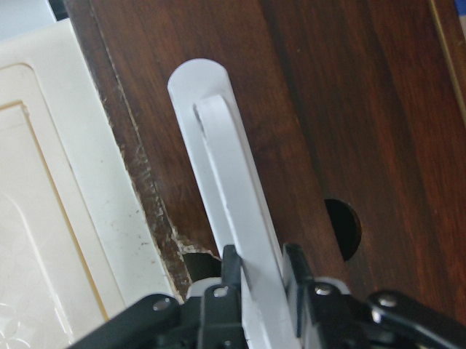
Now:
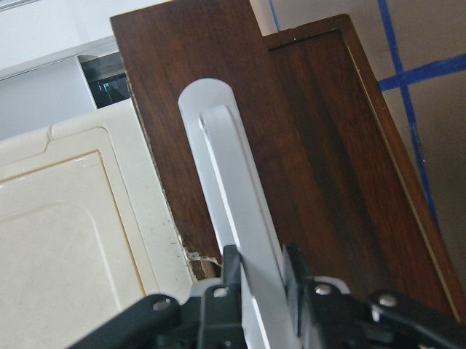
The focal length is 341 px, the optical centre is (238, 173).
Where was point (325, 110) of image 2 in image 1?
[374, 43]
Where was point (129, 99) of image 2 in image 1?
[67, 19]
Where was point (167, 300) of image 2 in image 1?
on the gripper
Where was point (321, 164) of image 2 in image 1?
[364, 127]
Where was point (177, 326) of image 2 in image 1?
on the gripper
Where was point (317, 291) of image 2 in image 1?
on the gripper
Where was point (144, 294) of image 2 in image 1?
[105, 315]
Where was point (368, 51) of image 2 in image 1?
out of view
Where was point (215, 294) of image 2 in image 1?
on the gripper
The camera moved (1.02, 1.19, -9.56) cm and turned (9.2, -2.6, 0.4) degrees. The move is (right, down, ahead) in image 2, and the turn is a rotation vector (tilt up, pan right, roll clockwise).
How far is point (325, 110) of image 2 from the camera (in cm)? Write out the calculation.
Same point in image 1: (374, 43)
Lens distortion: small
Without the rotation = (374, 43) rotated by (-9.2, 2.6, -0.4) degrees = (385, 100)
Parallax in x = 385 − 325 = 60 px
Pixels from centre = 385 − 238 = 147 px
Depth = (focal length × move right − pixels from centre × move ahead) / parallax = (341 × 1.02 − 147 × (-9.56)) / 60 = (347.82 − (-1405.32)) / 60 = 1753.14 / 60 = 29.2 cm
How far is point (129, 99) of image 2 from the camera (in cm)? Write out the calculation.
Same point in image 1: (67, 19)
Lens distortion: small
Without the rotation = (67, 19) rotated by (-9.2, 2.6, -0.4) degrees = (94, 84)
Parallax in x = 94 − 129 = -35 px
Pixels from centre = 94 − 238 = -144 px
Depth = (focal length × move right − pixels from centre × move ahead) / parallax = (341 × 1.02 − (-144) × (-9.56)) / (-35) = (347.82 − 1376.64) / (-35) = -1028.82 / (-35) = 29.4 cm
